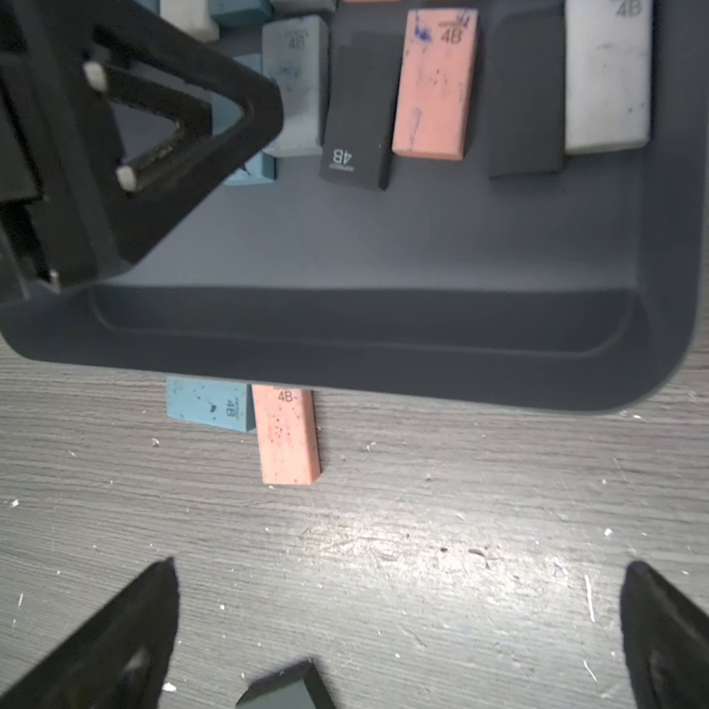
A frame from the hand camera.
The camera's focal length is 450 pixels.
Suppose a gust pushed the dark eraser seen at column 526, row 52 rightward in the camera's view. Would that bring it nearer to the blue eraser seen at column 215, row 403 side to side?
no
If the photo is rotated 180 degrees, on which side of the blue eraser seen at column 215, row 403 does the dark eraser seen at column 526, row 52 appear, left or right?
left
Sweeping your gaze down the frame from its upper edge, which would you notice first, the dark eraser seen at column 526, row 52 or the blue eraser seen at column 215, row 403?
the dark eraser
